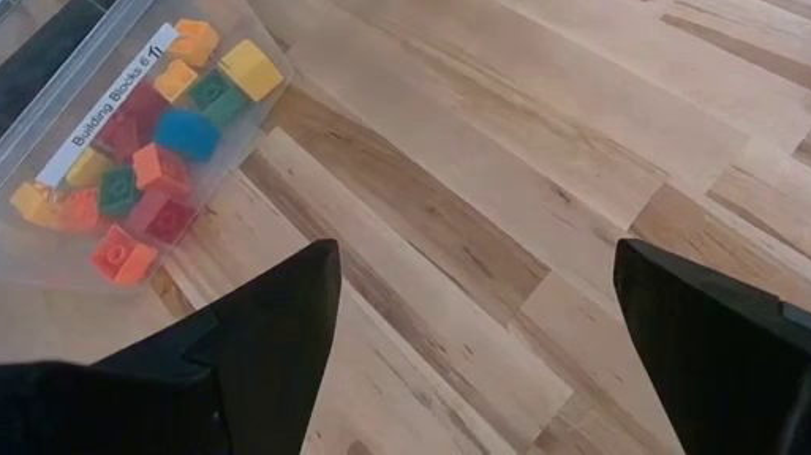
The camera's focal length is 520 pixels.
Which way would a fan aimed from the yellow block at [247, 67] at the small yellow cube at [94, 163] push the air, left or right as seen by the camera? left
If you pan a magnifier upward starting at the photo's bottom edge, which of the yellow block at [247, 67] or the small yellow cube at [94, 163] does it pass over first? the small yellow cube
As the camera sees it, on which side, left or right, is the yellow block at [247, 67] free to be touched without a sideways swipe also catching the small yellow cube at [94, 163]? right
Reading the picture upward from its lower edge, which comes last, the yellow block at [247, 67] or the small yellow cube at [94, 163]? the yellow block
